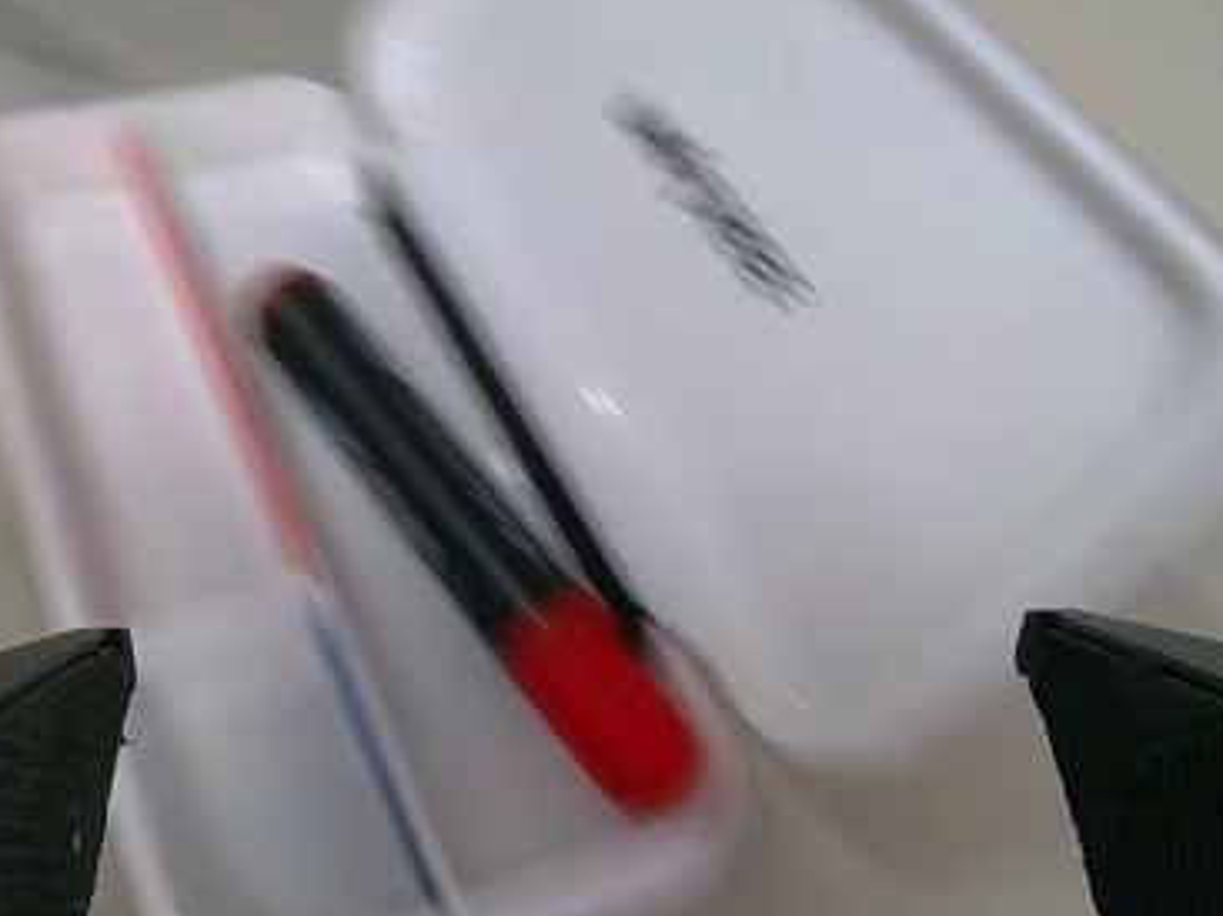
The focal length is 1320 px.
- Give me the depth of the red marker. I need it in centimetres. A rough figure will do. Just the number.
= 20
